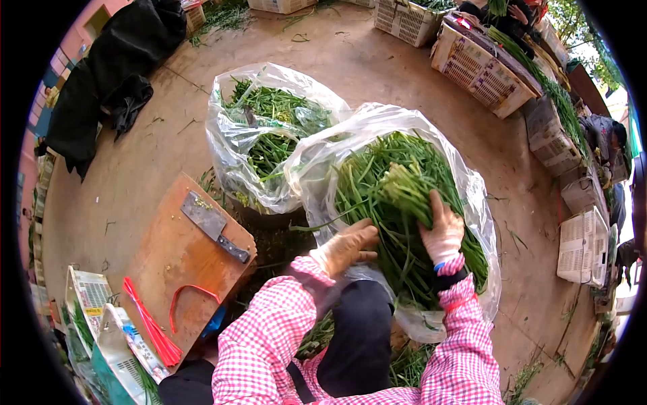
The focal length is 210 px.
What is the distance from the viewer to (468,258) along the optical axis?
0.41 meters

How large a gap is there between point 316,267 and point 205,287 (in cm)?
33.9

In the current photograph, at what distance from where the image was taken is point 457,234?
1.230ft

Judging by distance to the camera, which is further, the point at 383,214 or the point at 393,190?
the point at 383,214

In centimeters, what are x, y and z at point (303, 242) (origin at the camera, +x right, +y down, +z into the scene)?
(-11.1, 14.1, 75.5)

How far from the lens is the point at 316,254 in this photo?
0.36 meters

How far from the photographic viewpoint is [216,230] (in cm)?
45.8

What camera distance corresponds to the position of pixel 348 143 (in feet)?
1.46

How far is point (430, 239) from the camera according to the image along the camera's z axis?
1.285 feet

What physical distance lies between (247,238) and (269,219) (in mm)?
277

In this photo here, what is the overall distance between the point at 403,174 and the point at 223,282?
19.31 inches

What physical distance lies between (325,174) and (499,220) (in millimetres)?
887

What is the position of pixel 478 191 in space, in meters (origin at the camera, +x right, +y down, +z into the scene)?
(0.357, -0.032, 0.419)

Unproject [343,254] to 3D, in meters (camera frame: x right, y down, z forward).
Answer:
(0.017, 0.086, 0.353)

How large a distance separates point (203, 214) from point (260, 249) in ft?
1.03

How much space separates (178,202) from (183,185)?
5.1 centimetres

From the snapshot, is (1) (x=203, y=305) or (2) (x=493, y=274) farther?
(1) (x=203, y=305)

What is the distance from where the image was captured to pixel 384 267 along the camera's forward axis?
0.48 m

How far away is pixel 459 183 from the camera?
1.287 ft

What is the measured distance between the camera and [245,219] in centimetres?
75.6
